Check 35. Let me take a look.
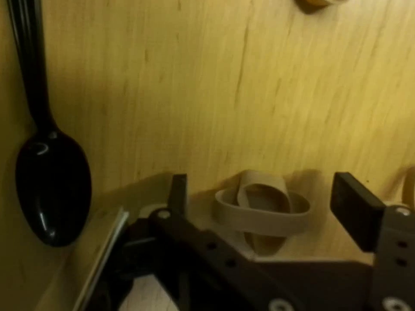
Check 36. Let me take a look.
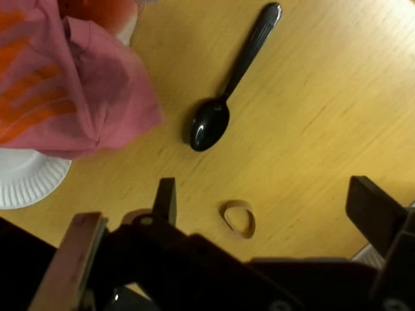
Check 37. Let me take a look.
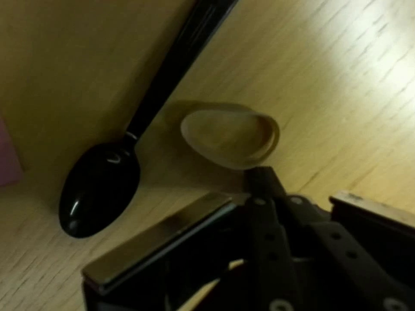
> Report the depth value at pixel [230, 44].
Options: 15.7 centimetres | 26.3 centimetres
15.7 centimetres
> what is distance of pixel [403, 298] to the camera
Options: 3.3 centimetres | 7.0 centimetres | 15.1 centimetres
7.0 centimetres
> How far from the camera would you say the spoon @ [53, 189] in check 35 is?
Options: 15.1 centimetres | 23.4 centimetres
15.1 centimetres
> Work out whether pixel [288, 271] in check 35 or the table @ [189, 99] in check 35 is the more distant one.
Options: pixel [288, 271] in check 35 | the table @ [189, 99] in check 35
the table @ [189, 99] in check 35
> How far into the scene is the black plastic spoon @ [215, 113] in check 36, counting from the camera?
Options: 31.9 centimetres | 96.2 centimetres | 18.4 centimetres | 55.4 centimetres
31.9 centimetres
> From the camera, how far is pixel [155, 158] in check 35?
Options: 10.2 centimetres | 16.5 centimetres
16.5 centimetres
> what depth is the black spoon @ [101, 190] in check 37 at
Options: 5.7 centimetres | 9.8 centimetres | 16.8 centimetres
16.8 centimetres
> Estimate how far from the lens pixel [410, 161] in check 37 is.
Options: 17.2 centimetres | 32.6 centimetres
17.2 centimetres
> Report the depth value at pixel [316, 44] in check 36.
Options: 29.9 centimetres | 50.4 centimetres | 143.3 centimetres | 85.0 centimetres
29.9 centimetres
